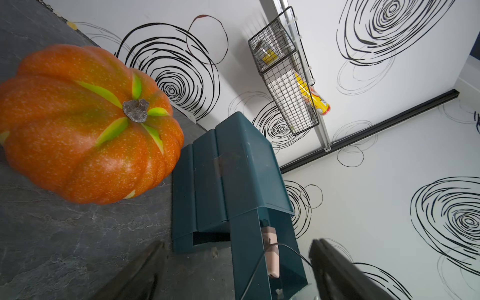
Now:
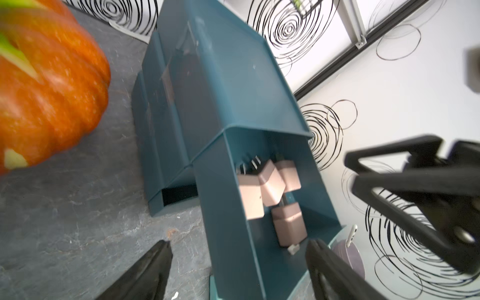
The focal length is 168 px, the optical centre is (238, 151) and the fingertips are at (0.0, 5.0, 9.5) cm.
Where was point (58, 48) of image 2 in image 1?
[173, 139]
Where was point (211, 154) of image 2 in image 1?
[246, 218]
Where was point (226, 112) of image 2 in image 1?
[260, 199]
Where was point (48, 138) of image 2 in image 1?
[150, 186]
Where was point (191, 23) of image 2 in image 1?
[244, 144]
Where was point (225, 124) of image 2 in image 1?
[259, 205]
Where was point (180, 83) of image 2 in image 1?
[229, 170]
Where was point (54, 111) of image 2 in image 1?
[161, 171]
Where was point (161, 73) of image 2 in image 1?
[213, 157]
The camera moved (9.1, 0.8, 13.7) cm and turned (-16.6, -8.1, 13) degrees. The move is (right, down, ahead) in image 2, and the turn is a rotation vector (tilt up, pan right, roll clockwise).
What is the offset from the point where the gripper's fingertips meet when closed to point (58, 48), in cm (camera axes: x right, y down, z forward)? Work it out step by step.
Same point in image 1: (173, 139)
Lens distortion: small
Without the rotation = (173, 139) rotated by (16.6, 8.1, -13) degrees = (190, 103)
Shift in x = 190 - 58 = 132 px
Pixels from centre = 190 - 238 = -48 px
Depth = (focal length * move right - pixels from centre * move ahead) / shift = (168 * 9.1 - (-48) * 13.7) / 132 = (1528.8 - (-657.6)) / 132 = 2186.4 / 132 = 16.6 cm
Right of the camera ≈ -17.8 cm
Down from the camera ≈ -9.6 cm
From the fingertips = (right, down, depth) - fingertips = (-17.8, -9.6, 16.6) - (0.0, 5.0, 9.5) = (-17.8, -14.6, 7.1) cm
Between the fingers? no
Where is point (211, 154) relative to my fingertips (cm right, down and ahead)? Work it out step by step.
Same point in image 1: (246, 218)
Lens distortion: small
Without the rotation = (246, 218) rotated by (16.6, 8.1, -13) degrees = (278, 161)
Shift in x = 278 - 211 = 67 px
Pixels from centre = 278 - 238 = 40 px
Depth = (focal length * move right - pixels from centre * move ahead) / shift = (168 * 9.1 - 40 * 13.7) / 67 = (1528.8 - 548) / 67 = 980.8 / 67 = 14.6 cm
Right of the camera = (x - centre x) * depth / focal length = (211 - 238) * 14.6 / 168 = -2.3 cm
Down from the camera = (y - centre y) * depth / focal length = (154 - 151) * 14.6 / 168 = 0.3 cm
From the fingertips = (right, down, depth) - fingertips = (-2.3, 0.3, 14.6) - (0.0, 5.0, 9.5) = (-2.3, -4.7, 5.1) cm
Between the fingers? no
